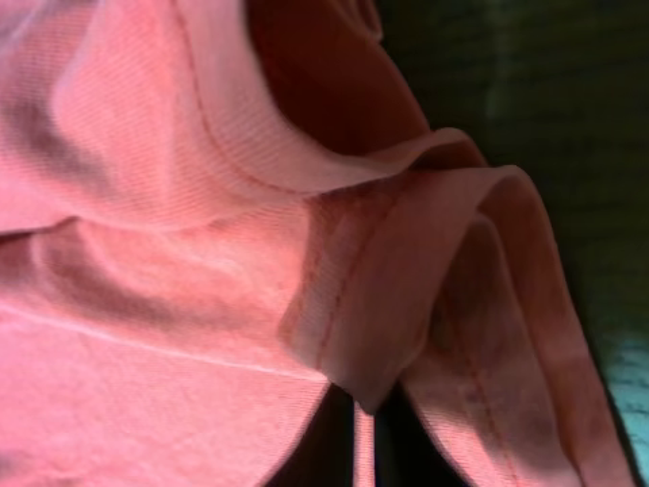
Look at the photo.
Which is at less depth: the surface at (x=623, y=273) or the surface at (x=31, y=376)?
The surface at (x=623, y=273).
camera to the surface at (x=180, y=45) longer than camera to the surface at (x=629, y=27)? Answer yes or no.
Yes.
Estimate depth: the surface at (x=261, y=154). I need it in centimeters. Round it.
Approx. 8cm.
